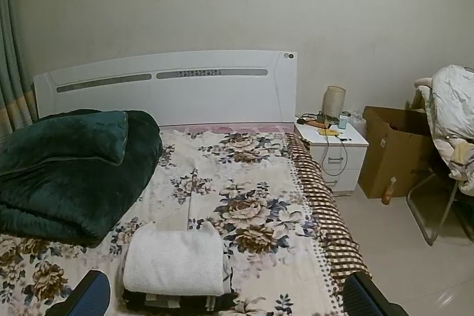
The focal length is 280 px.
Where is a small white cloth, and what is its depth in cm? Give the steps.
Position in the image: (165, 262)
Edge pixels: (125, 259), (222, 259)
Size in the image = 222 - 125 = 97 px
Physical size ≈ 25.3 cm
Depth = focal length · physical size / size in the image = 280 · 25.3 / 97 = 73.0 cm
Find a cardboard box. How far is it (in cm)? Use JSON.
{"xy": [400, 151], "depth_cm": 166.3}
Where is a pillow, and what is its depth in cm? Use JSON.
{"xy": [82, 136], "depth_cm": 113.1}
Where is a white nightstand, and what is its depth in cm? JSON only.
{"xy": [340, 155], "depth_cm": 170.5}
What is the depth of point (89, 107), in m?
1.69
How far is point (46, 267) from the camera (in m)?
0.84
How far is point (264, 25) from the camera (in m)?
1.52
